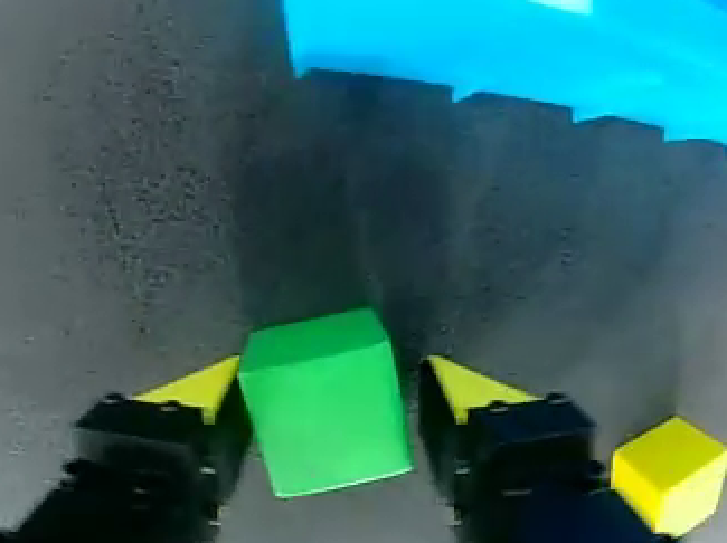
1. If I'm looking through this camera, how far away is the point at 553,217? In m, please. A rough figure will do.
0.11 m
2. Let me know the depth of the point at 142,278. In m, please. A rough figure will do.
0.10 m
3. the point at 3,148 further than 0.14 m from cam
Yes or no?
no
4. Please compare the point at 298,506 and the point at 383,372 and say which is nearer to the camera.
the point at 383,372
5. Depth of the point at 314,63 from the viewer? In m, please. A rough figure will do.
0.09 m
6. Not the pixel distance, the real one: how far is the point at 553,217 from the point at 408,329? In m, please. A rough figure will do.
0.04 m
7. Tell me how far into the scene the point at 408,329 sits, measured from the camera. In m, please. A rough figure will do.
0.11 m
